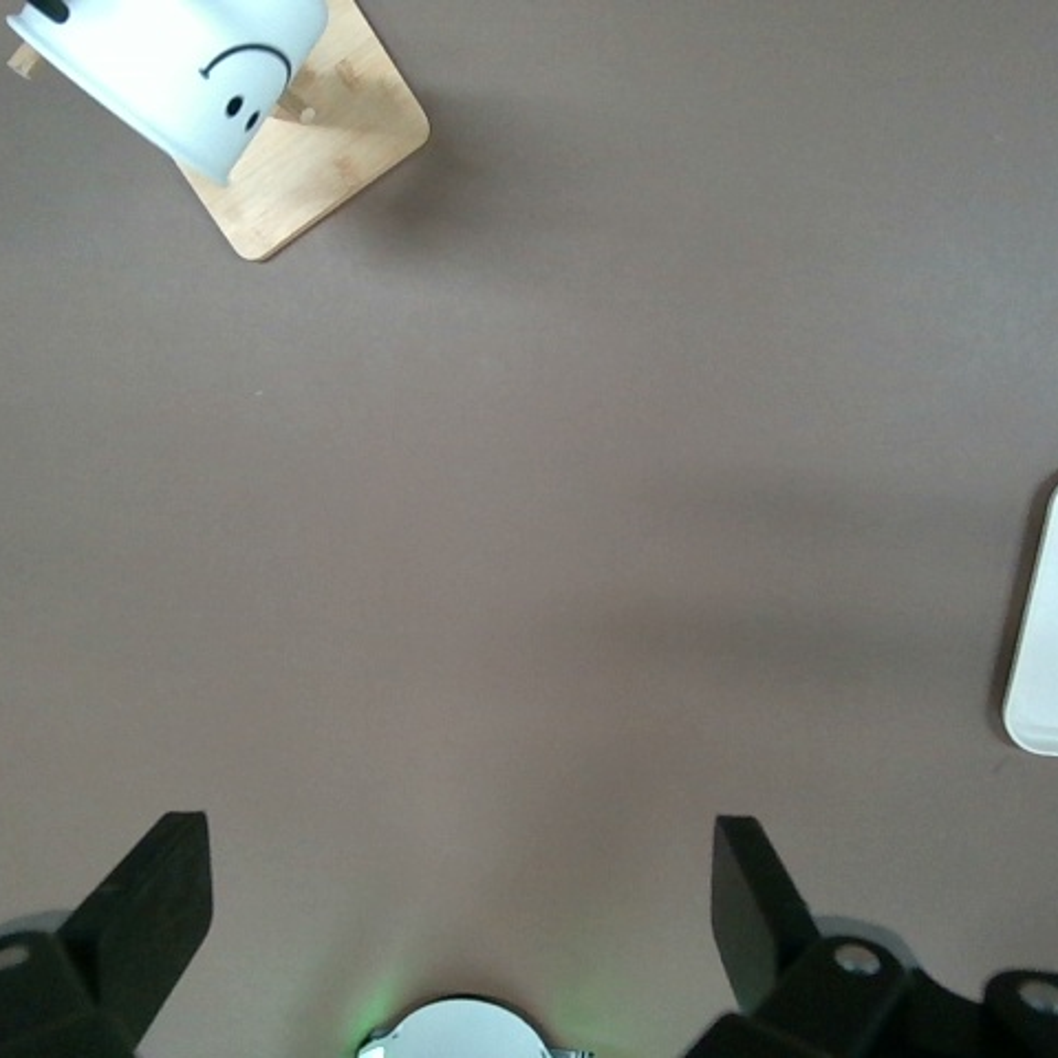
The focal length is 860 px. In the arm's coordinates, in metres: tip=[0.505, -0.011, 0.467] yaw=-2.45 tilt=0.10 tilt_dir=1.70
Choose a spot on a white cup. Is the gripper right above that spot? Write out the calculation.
White cup: at (192, 71)
Where the gripper would land: (537, 511)
Error right in the image: about -0.116 m
Error up in the image: about 0.208 m
Image right, in the arm's axes = (cos(yaw), sin(yaw)) = (cos(-2.45), sin(-2.45)) = (-0.770, -0.638)
Image up, in the arm's axes = (-sin(yaw), cos(yaw)) = (0.638, -0.770)
Move = error right * image right + error up * image up = -0.116 * (-0.770, -0.638) + 0.208 * (0.638, -0.770) = (0.222, -0.086) m
New position = tip + move = (0.505, -0.011) + (0.222, -0.086) = (0.727, -0.097) m
Length of the move = sqrt(0.222^2 + (-0.086)^2) = 0.238 m
Lined up (within 0.02 m)? 0.238 >= 0.02, so no
